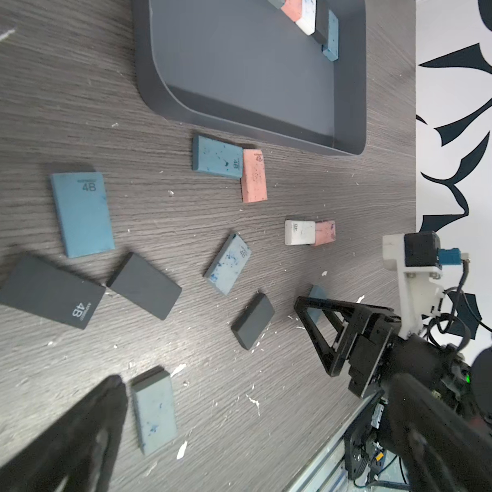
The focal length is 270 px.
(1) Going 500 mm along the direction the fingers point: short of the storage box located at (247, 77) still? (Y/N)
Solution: N
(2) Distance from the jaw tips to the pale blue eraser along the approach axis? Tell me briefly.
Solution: Around 56 mm forward.
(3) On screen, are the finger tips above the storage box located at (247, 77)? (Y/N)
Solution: N.
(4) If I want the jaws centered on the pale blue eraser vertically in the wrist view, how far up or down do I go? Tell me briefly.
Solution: Looks like 97 mm down.
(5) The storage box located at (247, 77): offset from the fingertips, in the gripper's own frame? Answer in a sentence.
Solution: Shift 4 mm left, 97 mm up and 224 mm forward.
